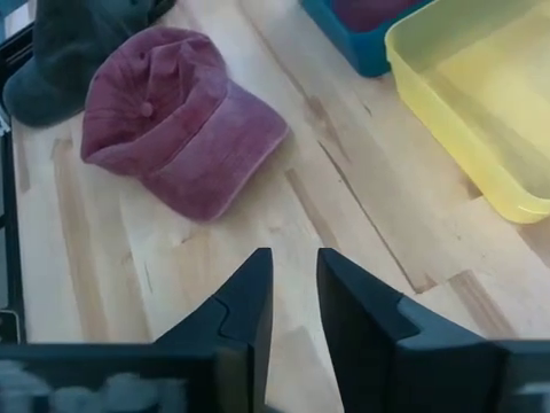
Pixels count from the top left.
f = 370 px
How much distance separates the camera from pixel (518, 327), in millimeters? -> roughly 259mm
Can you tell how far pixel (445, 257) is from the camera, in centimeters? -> roughly 29.1cm
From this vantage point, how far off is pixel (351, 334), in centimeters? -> roughly 7.9cm
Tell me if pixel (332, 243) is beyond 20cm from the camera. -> yes
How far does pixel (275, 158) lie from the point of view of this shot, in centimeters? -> roughly 37.4cm
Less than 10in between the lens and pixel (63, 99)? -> no
